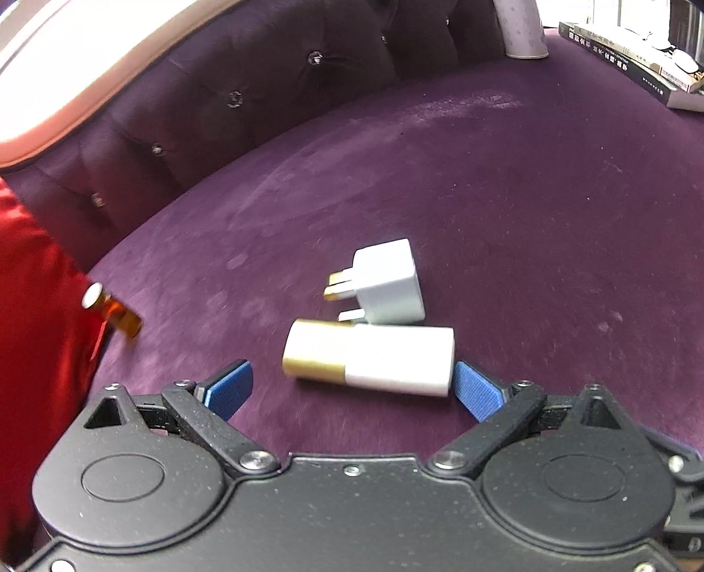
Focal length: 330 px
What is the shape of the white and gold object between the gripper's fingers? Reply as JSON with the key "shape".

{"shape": "cylinder"}

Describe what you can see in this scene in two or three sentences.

A dark gripper with blue pads is reaching over a purple velvet-like seat with a buttoned, tufted back. Between and just beyond its fingers are a white and gold tube and a white plug adapter. A small amber bottle with a white cap is by some shiny red fabric on the left, and some books are at the top right.

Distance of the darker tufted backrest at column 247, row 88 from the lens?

286 mm

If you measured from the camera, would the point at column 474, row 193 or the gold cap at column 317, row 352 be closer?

The gold cap at column 317, row 352

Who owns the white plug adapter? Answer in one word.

Unknown

